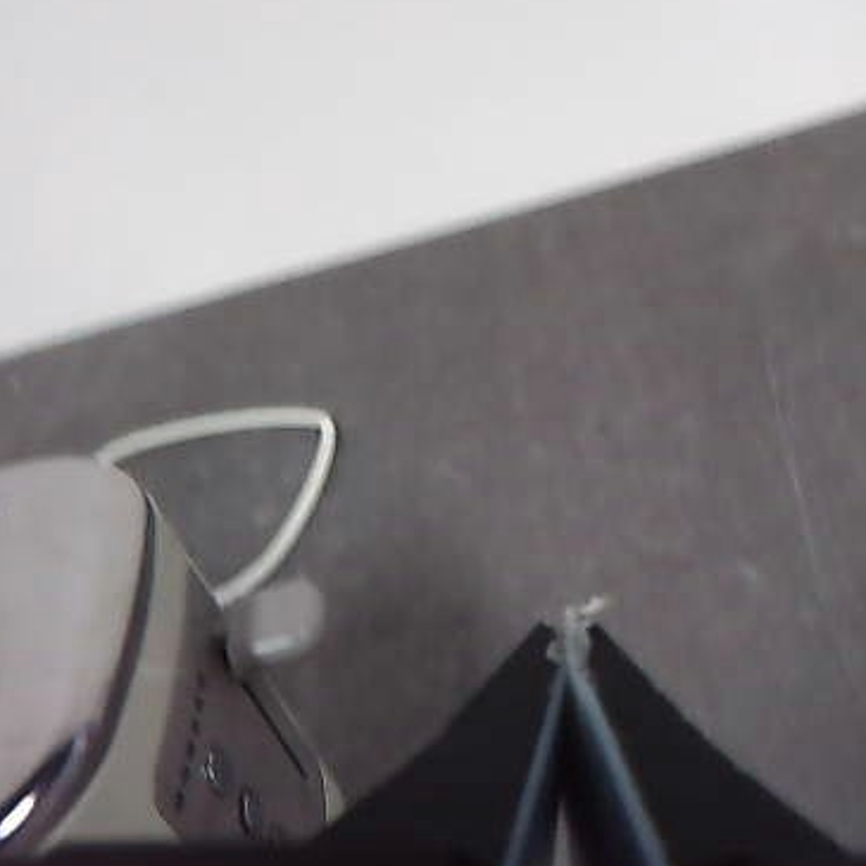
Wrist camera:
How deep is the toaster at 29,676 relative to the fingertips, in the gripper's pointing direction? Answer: About 10.0 cm along the axis.
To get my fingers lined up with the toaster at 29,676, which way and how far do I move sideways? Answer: 13.0 cm to the left or so.
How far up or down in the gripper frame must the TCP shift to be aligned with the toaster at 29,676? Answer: About 7.2 cm down.
